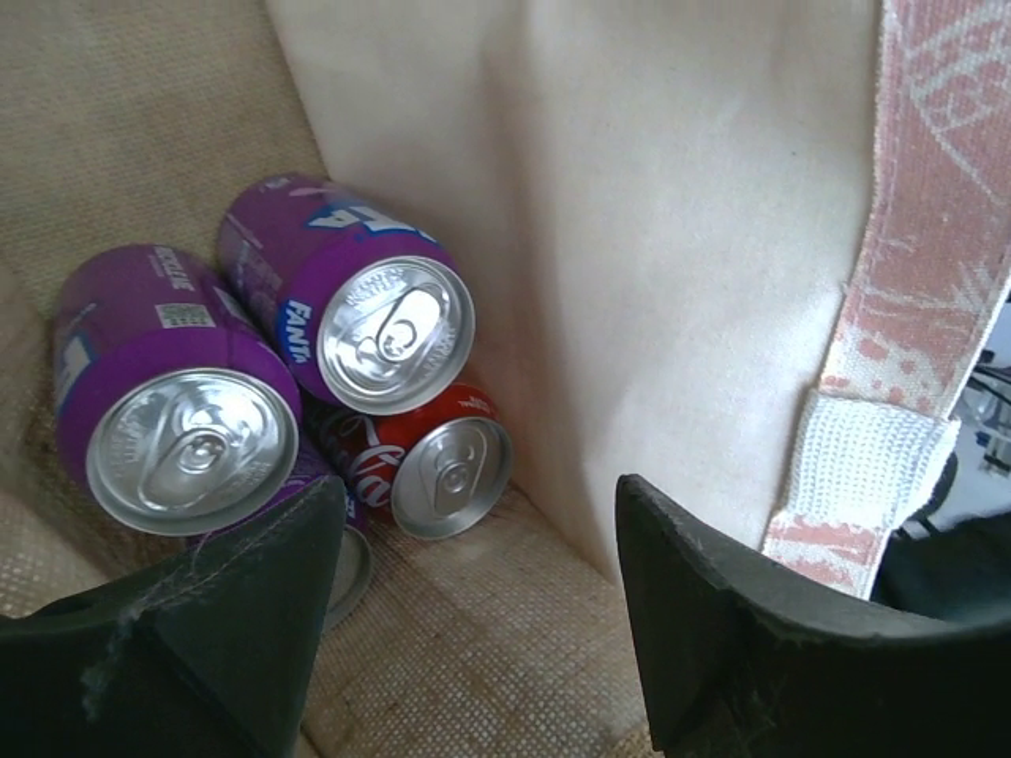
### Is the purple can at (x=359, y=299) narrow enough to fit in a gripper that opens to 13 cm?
Yep

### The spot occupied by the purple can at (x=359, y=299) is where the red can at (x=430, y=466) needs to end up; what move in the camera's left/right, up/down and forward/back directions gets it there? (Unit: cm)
left 1.6, then up 5.5, then back 4.1

